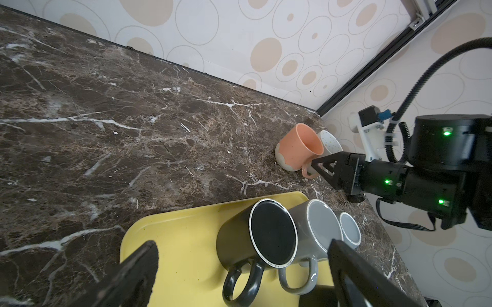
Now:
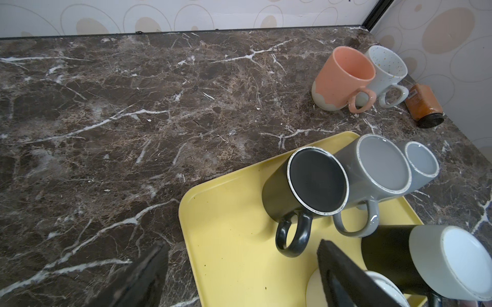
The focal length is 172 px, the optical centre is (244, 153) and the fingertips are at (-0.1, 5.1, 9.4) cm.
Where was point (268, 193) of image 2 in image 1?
[223, 236]
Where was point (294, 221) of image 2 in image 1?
[245, 270]
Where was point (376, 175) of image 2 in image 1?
[319, 236]
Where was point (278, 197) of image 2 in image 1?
[233, 243]
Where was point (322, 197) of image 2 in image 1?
[274, 249]
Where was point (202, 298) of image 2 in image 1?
out of view
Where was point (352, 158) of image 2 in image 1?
[302, 217]
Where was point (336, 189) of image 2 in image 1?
[287, 243]
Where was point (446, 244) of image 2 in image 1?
out of view
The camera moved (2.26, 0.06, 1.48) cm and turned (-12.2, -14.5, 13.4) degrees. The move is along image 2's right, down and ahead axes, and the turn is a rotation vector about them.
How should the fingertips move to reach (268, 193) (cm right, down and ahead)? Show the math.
Match in image 1: (223, 236)
Lens distortion: small
Without the rotation = (223, 236) rotated by (12.2, 14.5, -13.4) degrees = (281, 193)
Disparity in x = 281 − 268 = 13 px
Pixels from centre = 281 − 244 = 37 px
Depth = (focal length × move right − pixels from centre × move ahead) ÷ disparity = (172 × 2.26 − 37 × 1.48) ÷ 13 = (388.72 − 54.76) ÷ 13 = 333.96 ÷ 13 = 25.7 cm
Right of the camera ≈ 3.6 cm
Down from the camera ≈ 5.5 cm
From the fingertips = (right, down, depth) − fingertips = (3.6, 5.5, 25.7) − (-0.1, 5.1, 9.4) = (3.7, 0.4, 16.3) cm
Between the fingers? no
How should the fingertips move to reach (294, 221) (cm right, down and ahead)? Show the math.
Match in image 1: (245, 270)
Lens distortion: small, but non-square pixels can throw off triangulation
Depth by eye ≈ 23.5 cm
Right of the camera ≈ 6.9 cm
Down from the camera ≈ 8.6 cm
From the fingertips = (right, down, depth) − fingertips = (6.9, 8.6, 23.5) − (-0.1, 5.1, 9.4) = (7.0, 3.5, 14.1) cm
Between the fingers? no
